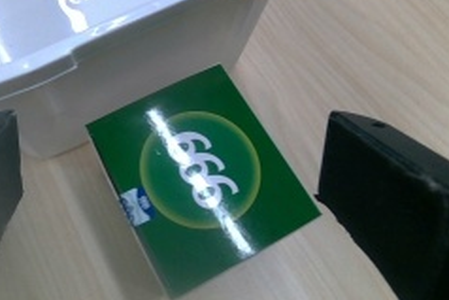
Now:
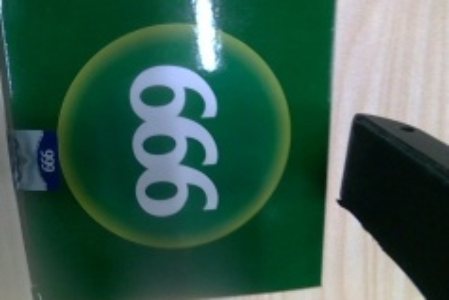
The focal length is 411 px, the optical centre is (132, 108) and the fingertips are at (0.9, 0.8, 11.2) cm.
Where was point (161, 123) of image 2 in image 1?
[189, 159]
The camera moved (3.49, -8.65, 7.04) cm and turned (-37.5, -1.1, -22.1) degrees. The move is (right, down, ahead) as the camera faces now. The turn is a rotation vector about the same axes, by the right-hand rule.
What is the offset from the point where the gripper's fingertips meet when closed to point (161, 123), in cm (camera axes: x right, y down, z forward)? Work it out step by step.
In image 1: (189, 159)
Lens distortion: small
With the camera's turn undone = (189, 159) rotated by (37.5, 1.1, 22.1) degrees = (236, -101)
Shift in y = -101 - 123 = -224 px
Pixels from centre = -101 - 108 = -209 px
Depth = (focal length * move down - pixels from centre * move ahead) / shift = (411 * (-8.65) - (-209) * 7.04) / (-224) = (-3555.15 - (-1471.36)) / (-224) = -2083.79 / (-224) = 9.3 cm
Right of the camera = (x - centre x) * depth / focal length = (161 - 132) * 9.3 / 411 = 0.7 cm
Down from the camera = (y - centre y) * depth / focal length = (123 - 108) * 9.3 / 411 = 0.3 cm
Offset = (right, down, depth) - fingertips = (0.7, 0.3, 9.3) - (0.9, 0.8, 11.2) = (-0.2, -0.5, -1.9) cm
Between the fingers? maybe
